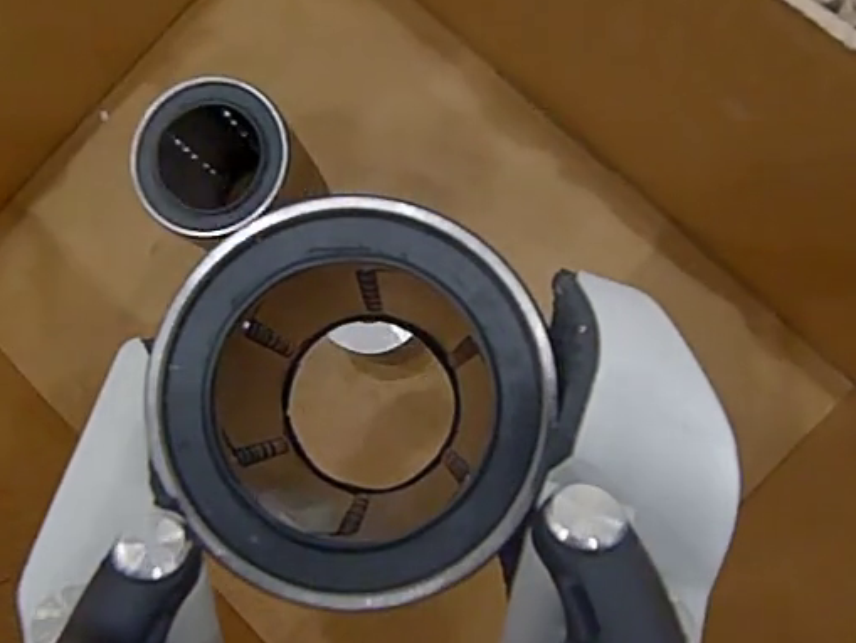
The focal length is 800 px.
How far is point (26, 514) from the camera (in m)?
0.246
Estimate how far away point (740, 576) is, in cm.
22.5
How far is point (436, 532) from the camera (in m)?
0.096
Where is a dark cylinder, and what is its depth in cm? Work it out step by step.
Position in the image: (212, 154)
Opposite edges: (139, 199), (279, 111)
Span in the image = √((279 − 139)² + (199 − 111)²) = 165 px
True span ≈ 5.1 cm
Distance = focal length × true span / span in the image = 800 × 5.1 / 165 = 24.7 cm
